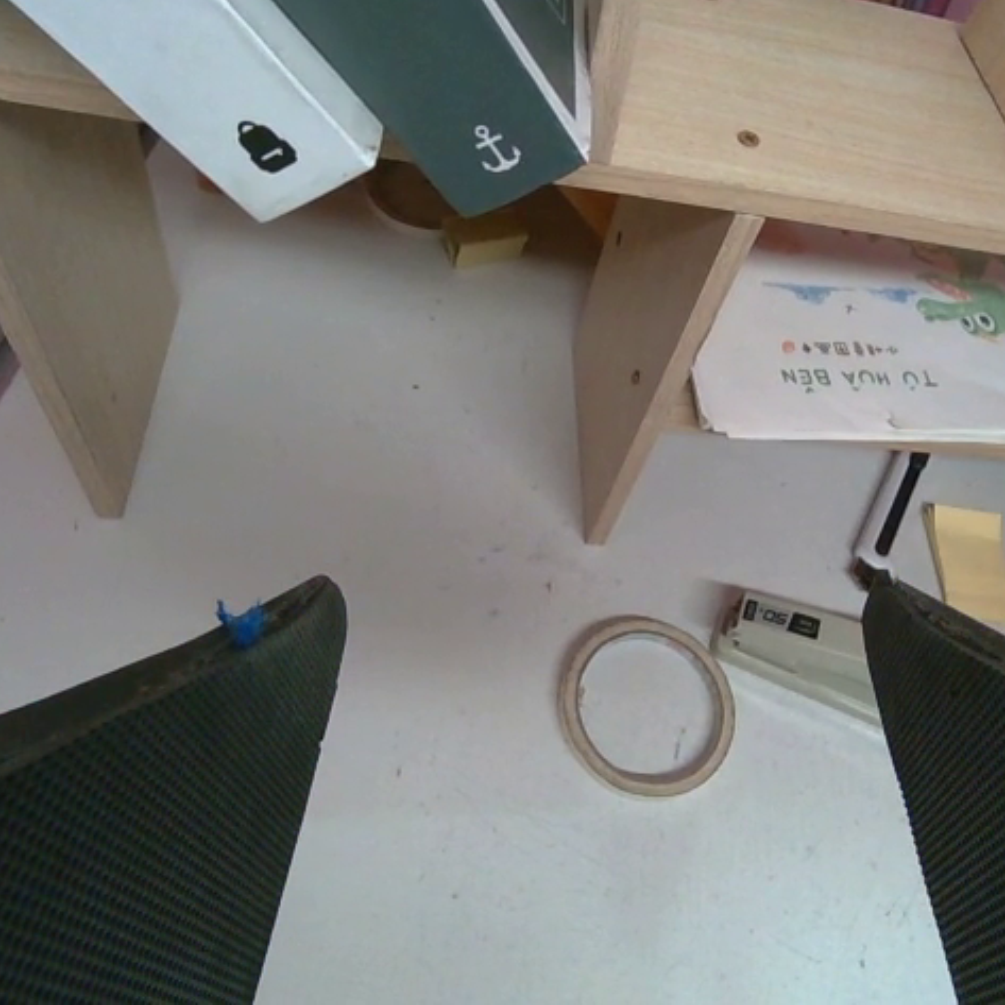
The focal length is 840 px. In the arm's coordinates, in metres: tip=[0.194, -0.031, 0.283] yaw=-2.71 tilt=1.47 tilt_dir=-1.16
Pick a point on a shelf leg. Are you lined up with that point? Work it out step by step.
Shelf leg: pixel (43, 188)
Where the gripper would land if it went straight down: (455, 870)
Offset right in the picture ≈ -0.187 m
Offset up in the picture ≈ 0.193 m
Picture right, in the arm's axes = (cos(yaw), sin(yaw)) = (cos(-2.71), sin(-2.71)) = (-0.908, -0.418)
Picture up, in the arm's axes = (-sin(yaw), cos(yaw)) = (0.418, -0.908)
Move = offset right × picture right + offset up × picture up = -0.187 × (-0.908, -0.418) + 0.193 × (0.418, -0.908) = (0.250, -0.097) m
Target = tip + move = (0.194, -0.031) + (0.250, -0.097) = (0.444, -0.128) m
Distance to move = √(0.250² + (-0.097)²) = 0.268 m
Lined up (within 0.02 m)? 0.268 ≥ 0.02, so no
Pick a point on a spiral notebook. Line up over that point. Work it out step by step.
Spiral notebook: pixel (855, 336)
Where the gripper would land if it went straight down: (455, 870)
Offset right in the picture ≈ 0.163 m
Offset up in the picture ≈ 0.234 m
Picture right, in the arm's axes = (cos(yaw), sin(yaw)) = (cos(-2.71), sin(-2.71)) = (-0.908, -0.418)
Picture up, in the arm's axes = (-sin(yaw), cos(yaw)) = (0.418, -0.908)
Move = offset right × picture right + offset up × picture up = 0.163 × (-0.908, -0.418) + 0.234 × (0.418, -0.908) = (-0.050, -0.281) m
Target = tip + move = (0.194, -0.031) + (-0.050, -0.281) = (0.144, -0.312) m
Distance to move = √((-0.050)² + (-0.281)²) = 0.285 m
Lined up before the move (within 0.02 m)? 0.285 ≥ 0.02, so no
